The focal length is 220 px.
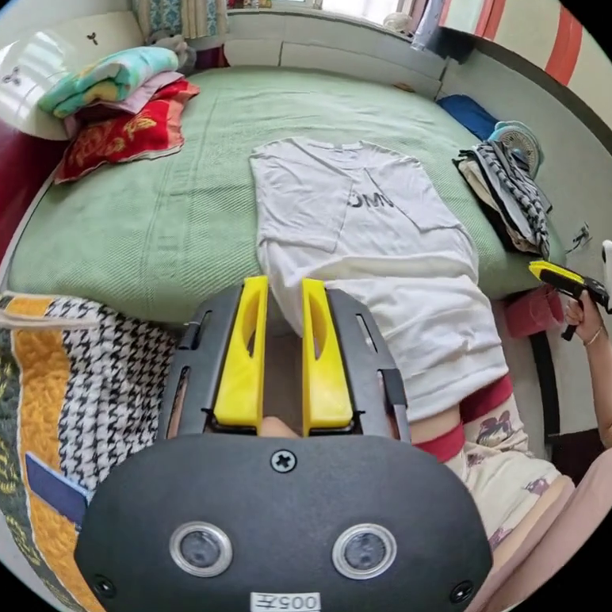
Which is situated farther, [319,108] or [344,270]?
[319,108]

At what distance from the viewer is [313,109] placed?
59.4 cm

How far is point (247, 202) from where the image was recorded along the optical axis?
1.275 feet

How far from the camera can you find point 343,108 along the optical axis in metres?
0.65

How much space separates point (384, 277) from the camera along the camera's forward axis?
0.37 metres

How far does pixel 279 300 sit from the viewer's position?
33.9 centimetres

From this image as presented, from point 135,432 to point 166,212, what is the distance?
0.42 metres

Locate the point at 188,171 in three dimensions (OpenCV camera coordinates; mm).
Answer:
(-259, -298, 395)

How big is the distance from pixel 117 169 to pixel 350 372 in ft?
2.27

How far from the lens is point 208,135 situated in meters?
0.46

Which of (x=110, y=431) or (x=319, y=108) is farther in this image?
(x=319, y=108)

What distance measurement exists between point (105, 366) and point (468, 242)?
30.52 inches

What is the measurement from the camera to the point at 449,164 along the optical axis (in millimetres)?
577

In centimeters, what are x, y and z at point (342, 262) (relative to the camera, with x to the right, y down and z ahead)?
(6.1, -7.2, 36.0)

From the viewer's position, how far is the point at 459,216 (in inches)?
18.66

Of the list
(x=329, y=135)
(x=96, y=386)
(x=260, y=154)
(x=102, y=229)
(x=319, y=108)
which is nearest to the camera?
(x=96, y=386)

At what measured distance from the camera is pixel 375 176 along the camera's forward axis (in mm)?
463

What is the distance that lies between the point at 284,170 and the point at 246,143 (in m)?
0.17

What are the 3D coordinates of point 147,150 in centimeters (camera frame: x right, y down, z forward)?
(-40.8, -40.3, 39.3)

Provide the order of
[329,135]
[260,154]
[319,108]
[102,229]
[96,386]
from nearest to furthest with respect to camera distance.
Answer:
[96,386] < [102,229] < [260,154] < [329,135] < [319,108]

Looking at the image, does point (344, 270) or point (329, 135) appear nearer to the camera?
point (344, 270)

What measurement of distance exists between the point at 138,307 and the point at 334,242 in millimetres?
354

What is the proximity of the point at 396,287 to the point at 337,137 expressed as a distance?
1.552ft
